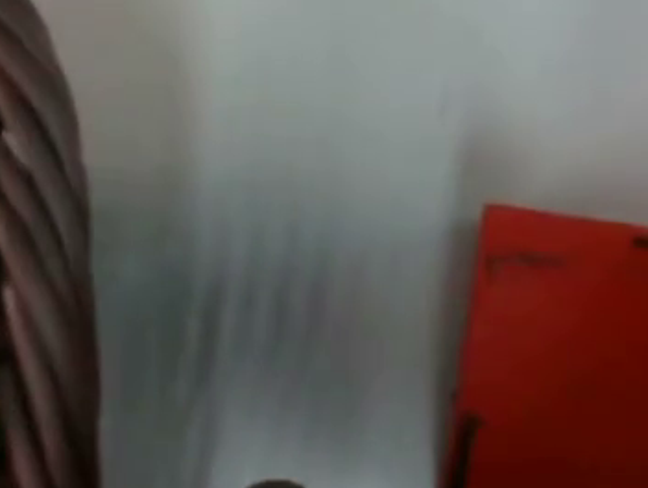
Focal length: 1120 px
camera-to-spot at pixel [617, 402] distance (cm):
12
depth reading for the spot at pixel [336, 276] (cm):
18
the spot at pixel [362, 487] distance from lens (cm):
17
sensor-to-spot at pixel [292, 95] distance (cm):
18
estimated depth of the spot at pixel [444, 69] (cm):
18
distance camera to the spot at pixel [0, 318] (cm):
12
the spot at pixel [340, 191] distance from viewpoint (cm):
18
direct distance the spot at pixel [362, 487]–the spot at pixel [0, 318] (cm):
8
